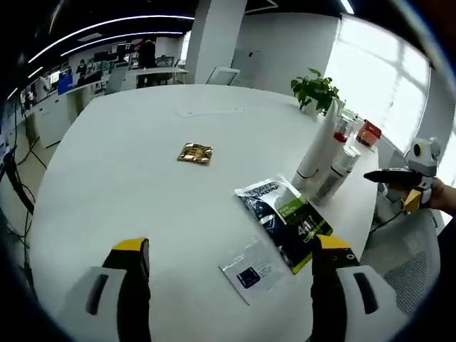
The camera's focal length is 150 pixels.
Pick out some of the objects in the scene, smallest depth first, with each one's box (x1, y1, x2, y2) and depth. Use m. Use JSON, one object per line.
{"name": "clear plastic bottle", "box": [311, 146, 361, 205], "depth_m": 0.196}
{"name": "black green snack bag", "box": [235, 176, 333, 274], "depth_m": 0.214}
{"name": "white bottle", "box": [291, 98, 343, 190], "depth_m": 0.253}
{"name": "gold foil packet", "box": [177, 142, 213, 164], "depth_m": 0.305}
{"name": "green potted plant", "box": [291, 68, 339, 117], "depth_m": 0.755}
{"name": "office chair", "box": [206, 66, 240, 86], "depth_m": 1.086}

